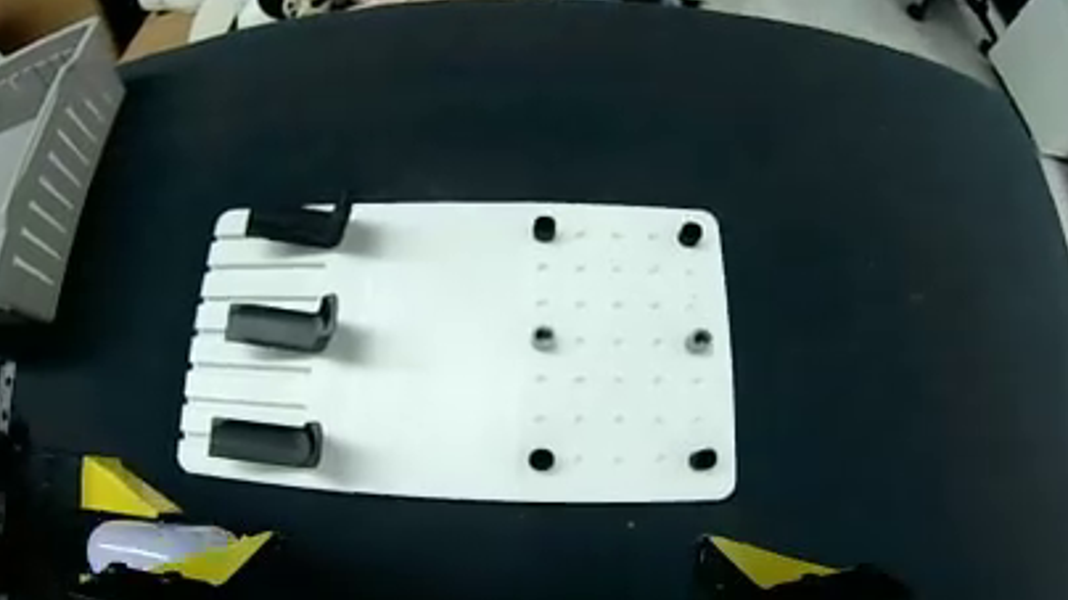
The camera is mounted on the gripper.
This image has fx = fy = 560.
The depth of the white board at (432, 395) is 10.9 inches.
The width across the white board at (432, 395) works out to 6.2 inches.
